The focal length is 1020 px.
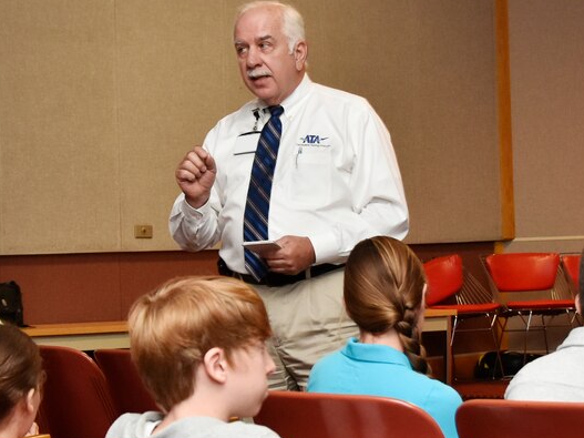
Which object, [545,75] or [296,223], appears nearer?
[296,223]

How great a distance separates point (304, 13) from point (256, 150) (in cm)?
426

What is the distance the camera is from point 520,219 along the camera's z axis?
26.4 ft

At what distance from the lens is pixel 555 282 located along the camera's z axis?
25.6 ft

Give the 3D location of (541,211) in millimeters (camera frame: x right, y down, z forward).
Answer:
(1956, -62, 8042)

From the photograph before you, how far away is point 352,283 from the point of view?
2.61 meters

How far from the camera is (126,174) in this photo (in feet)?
21.5

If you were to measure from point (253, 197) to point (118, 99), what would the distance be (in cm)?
361

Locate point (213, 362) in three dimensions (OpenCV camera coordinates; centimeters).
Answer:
(-13, 24, 174)

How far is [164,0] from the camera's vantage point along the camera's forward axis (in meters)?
6.72

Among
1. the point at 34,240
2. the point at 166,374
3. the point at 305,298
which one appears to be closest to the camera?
the point at 166,374

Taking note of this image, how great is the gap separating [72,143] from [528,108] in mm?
3653

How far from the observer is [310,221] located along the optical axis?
311 cm

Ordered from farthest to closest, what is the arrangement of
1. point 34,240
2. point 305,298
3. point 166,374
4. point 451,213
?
1. point 451,213
2. point 34,240
3. point 305,298
4. point 166,374

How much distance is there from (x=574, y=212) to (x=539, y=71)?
1.14 m

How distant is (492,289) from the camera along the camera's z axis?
7.92 metres

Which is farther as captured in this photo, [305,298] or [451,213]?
[451,213]

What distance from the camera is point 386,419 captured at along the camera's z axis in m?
1.91

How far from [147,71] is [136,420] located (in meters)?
5.12

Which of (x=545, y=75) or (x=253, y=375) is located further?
(x=545, y=75)

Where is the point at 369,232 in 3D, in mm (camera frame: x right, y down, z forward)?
(235, 40, 3102)

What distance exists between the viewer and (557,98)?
805cm

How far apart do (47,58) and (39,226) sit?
1.05 metres
